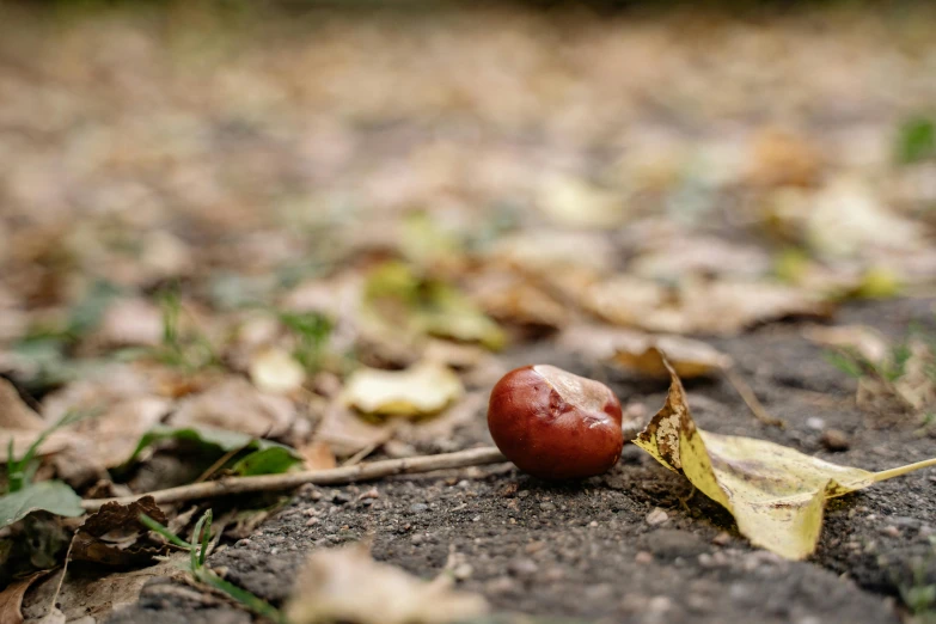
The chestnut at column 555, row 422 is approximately 3.1 cm in width.
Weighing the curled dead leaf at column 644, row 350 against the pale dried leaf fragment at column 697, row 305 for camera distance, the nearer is the curled dead leaf.
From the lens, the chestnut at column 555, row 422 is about 21.9 cm away.
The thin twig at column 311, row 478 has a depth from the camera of 24.1 cm.
